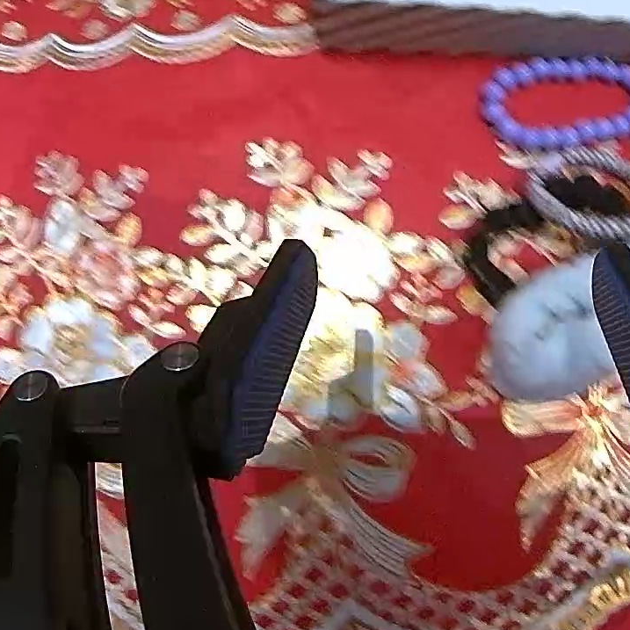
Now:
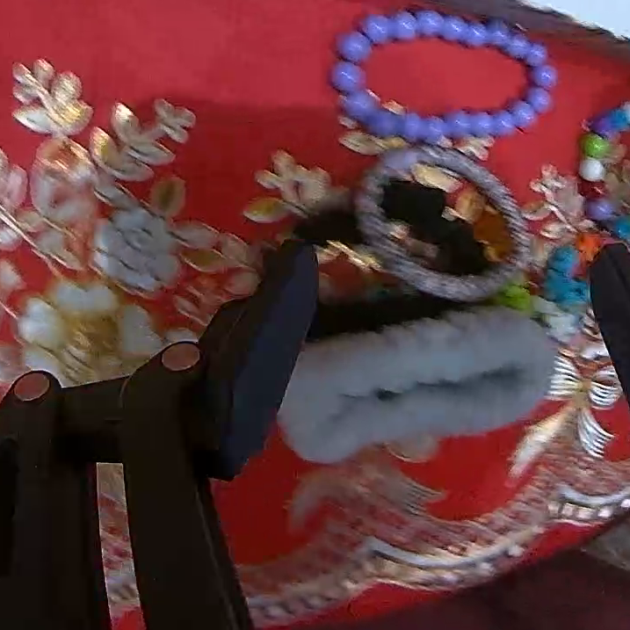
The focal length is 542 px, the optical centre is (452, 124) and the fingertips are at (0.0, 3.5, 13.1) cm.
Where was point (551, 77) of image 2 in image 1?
out of view
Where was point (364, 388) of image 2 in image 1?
[560, 306]
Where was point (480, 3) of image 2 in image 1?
[567, 38]
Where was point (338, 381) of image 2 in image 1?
[537, 296]
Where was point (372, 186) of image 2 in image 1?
[534, 179]
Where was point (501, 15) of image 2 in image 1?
[589, 50]
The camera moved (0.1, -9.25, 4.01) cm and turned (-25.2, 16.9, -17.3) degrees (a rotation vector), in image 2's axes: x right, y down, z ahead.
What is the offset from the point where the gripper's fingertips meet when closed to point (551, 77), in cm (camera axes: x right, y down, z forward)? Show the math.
In image 1: out of view, so can't triangulate
Estimated depth ≈ 20.1 cm
Right of the camera = (x - centre x) · depth / focal length = (551 - 452) · 20.1 / 542 = 3.7 cm
Down from the camera = (y - centre y) · depth / focal length = (77 - 124) · 20.1 / 542 = -1.7 cm
Offset = (right, down, depth) - fingertips = (3.7, -1.7, 20.1) - (0.0, 3.5, 13.1) = (3.7, -5.2, 7.0) cm
Between the fingers? no
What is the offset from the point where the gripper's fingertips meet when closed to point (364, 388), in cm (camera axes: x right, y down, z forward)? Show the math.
In image 1: (560, 306)
Lens distortion: large, but it has little effect on this depth
With the camera's turn undone = (560, 306) rotated by (25.2, -16.9, 17.3) degrees = (377, 61)
Parallax in y = 61 - 388 = -327 px
Pixels from centre = 61 - 124 = -63 px
Depth = (focal length · move down - pixels from centre · move ahead) / parallax = (542 · (-9.25) - (-63) · 4.01) / (-327) = (-5013.5 - (-252.63)) / (-327) = -4760.87 / (-327) = 14.6 cm
Right of the camera ≈ -2.6 cm
Down from the camera ≈ 7.8 cm
Offset = (right, down, depth) - fingertips = (-2.6, 7.8, 14.6) - (0.0, 3.5, 13.1) = (-2.6, 4.3, 1.5) cm
Between the fingers? no
